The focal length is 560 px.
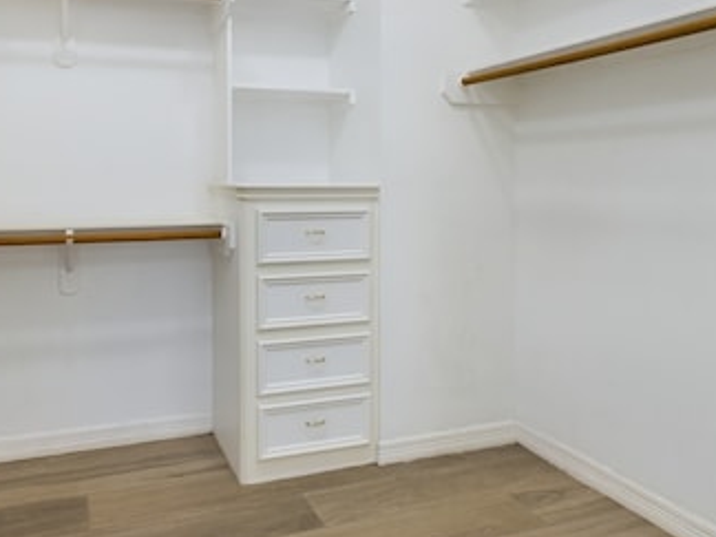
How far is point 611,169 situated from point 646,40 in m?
0.58

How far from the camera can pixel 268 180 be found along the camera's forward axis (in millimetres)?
2348

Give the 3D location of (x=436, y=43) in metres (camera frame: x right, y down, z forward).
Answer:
(0.29, -0.89, 2.16)

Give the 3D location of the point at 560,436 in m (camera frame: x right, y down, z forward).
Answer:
(0.70, 0.58, 2.38)

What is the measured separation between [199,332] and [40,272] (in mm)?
684

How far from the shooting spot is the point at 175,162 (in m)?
2.17

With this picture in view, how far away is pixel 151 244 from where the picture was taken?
7.14 ft

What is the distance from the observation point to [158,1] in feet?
6.48

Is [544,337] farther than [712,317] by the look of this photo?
Yes

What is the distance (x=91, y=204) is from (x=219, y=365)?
2.69ft

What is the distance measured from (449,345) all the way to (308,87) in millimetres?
1196

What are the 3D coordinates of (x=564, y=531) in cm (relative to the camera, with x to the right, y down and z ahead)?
(57, 75, 197)

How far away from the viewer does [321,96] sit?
2.22m

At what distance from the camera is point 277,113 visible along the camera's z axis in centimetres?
234

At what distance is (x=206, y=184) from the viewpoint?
2.24 m

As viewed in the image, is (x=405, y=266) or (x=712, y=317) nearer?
(x=712, y=317)

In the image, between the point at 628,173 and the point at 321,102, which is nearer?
the point at 628,173

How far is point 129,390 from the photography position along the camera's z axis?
2.25 meters

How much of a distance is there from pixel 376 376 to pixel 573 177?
102 cm

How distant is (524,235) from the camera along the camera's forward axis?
242cm

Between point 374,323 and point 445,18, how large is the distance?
1209 mm
